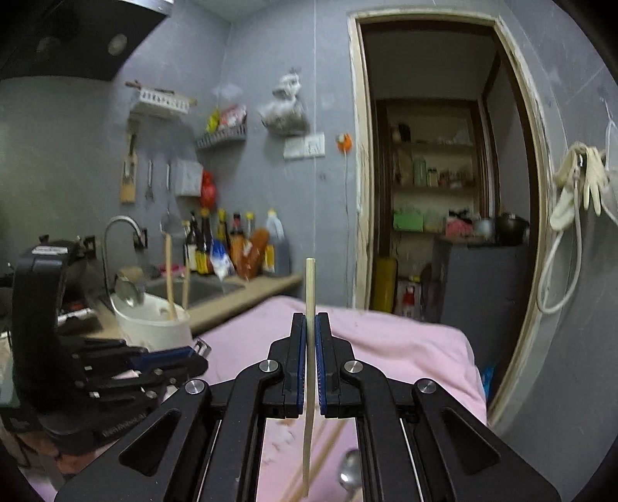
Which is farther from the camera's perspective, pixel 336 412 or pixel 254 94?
pixel 254 94

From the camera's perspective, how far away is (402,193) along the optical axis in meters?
1.932

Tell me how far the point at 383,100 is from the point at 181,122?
1700 millimetres

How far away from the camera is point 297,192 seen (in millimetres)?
893

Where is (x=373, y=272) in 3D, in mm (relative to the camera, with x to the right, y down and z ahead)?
(261, 56, 906)

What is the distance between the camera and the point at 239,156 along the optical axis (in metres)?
0.996

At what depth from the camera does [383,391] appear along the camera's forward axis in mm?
64

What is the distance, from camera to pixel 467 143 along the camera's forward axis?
4.976ft

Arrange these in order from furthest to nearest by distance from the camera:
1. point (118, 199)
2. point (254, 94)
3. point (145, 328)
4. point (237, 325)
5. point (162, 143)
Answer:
point (254, 94)
point (162, 143)
point (118, 199)
point (237, 325)
point (145, 328)

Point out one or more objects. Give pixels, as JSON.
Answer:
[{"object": "pale chopstick", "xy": [310, 282]}]

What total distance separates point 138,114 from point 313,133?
0.754 m

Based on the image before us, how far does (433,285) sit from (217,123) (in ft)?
5.047

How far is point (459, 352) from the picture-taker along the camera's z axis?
345mm

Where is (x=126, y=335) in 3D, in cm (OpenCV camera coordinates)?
(-23.6, 10.2, 23.3)

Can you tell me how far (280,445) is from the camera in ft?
0.652

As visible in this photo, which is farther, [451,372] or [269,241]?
[269,241]

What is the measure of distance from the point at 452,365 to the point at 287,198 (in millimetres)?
802

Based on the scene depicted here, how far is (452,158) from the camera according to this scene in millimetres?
1667
